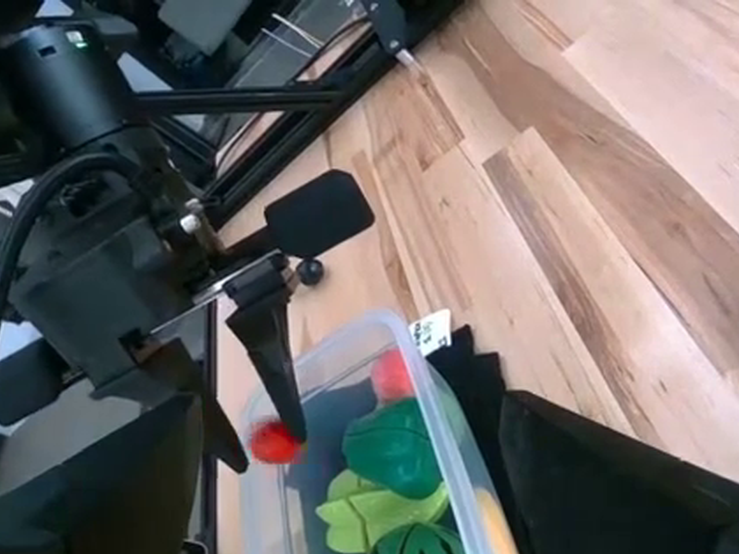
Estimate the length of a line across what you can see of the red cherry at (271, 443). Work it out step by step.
Physical span ≈ 2.2 cm
Edge pixels: (256, 425), (288, 463)
Span in pixels = √((288 − 256)² + (463 − 425)²) = 50 px
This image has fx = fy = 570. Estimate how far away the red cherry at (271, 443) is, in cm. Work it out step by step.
Depth = focal length × physical span / span in pixels = 570 × 2.2 / 50 = 25.1 cm
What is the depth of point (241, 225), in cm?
67.0
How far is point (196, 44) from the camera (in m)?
1.00
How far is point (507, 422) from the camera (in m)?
0.10
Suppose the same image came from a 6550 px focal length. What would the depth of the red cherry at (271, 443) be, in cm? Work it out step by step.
Depth = focal length × physical span / span in pixels = 6550 × 2.2 / 50 = 288.2 cm
